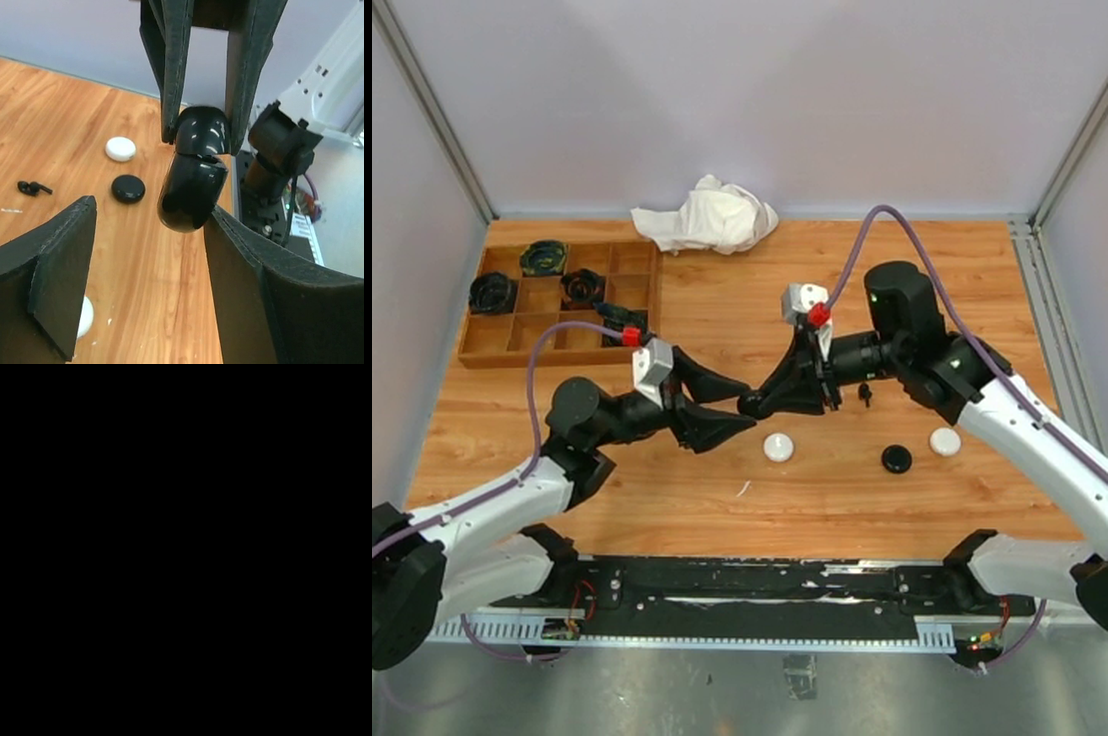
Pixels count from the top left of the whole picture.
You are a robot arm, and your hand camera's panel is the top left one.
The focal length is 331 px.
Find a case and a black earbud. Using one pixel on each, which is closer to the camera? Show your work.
Case: pixel (193, 174), depth ≈ 11.0 cm
Black earbud: pixel (34, 188), depth ≈ 44.3 cm
Compare the depths: 11.0 < 44.3
Closer to the camera: case
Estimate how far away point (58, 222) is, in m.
0.108
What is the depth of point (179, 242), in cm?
43.4
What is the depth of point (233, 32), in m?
0.151
